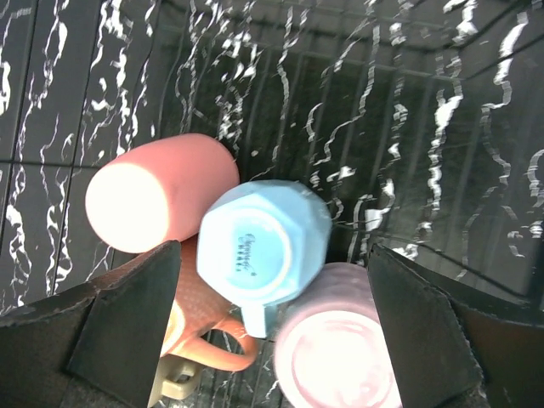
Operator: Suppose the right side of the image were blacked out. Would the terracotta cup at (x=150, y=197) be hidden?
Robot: no
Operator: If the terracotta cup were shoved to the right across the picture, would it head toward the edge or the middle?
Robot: the middle
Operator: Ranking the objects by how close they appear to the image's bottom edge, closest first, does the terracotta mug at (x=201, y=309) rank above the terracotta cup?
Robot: yes
